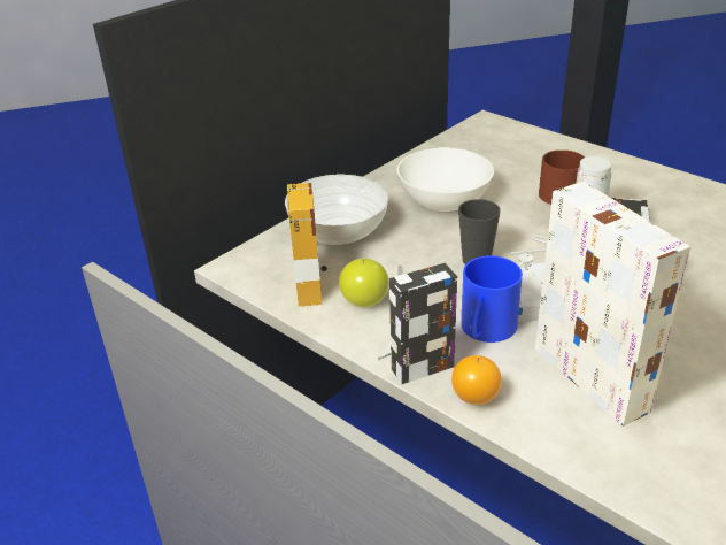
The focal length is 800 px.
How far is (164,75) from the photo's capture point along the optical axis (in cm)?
138.4

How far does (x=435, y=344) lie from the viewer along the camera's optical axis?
116.0 centimetres

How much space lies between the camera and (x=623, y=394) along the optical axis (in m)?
1.066

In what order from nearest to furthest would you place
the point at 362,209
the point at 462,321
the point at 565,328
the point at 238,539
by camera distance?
1. the point at 565,328
2. the point at 462,321
3. the point at 238,539
4. the point at 362,209

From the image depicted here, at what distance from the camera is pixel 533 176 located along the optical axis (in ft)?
5.531

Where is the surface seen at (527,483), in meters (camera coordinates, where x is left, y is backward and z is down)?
(-0.394, -1.887, 0.504)

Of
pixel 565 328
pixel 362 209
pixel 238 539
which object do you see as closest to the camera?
pixel 565 328

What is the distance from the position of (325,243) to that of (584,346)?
0.541m

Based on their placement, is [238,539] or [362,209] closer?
[238,539]

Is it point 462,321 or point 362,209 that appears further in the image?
point 362,209

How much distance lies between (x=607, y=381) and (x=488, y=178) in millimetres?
602

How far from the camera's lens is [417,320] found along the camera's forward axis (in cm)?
111.9

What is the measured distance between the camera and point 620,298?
3.314ft

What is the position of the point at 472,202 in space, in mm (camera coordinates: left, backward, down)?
(-194, -1404, -123)

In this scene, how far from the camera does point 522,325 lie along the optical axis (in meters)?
1.277

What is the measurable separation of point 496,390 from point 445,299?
0.146 m

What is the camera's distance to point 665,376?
3.830 ft

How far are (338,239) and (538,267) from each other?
35.9 cm

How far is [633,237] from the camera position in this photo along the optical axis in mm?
968

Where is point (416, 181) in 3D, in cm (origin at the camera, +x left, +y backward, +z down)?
(-11.0, -163.8, -18.8)

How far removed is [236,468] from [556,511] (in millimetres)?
909

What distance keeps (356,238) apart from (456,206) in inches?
8.58
